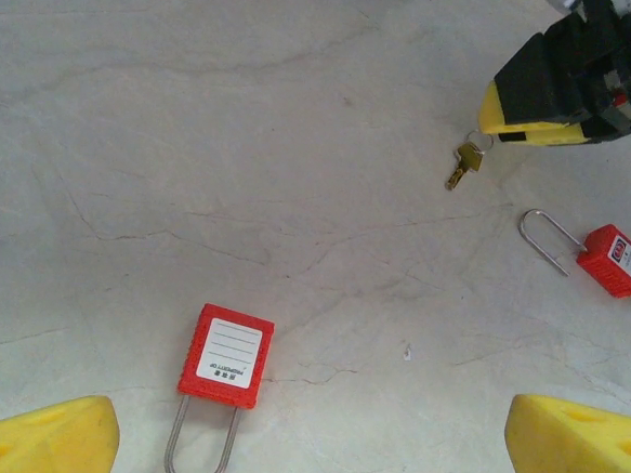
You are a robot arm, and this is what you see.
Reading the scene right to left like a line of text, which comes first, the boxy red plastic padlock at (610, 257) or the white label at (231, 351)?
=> the boxy red plastic padlock
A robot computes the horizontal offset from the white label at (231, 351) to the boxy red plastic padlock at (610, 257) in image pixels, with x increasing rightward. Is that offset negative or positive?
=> positive
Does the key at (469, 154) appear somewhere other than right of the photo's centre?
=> no
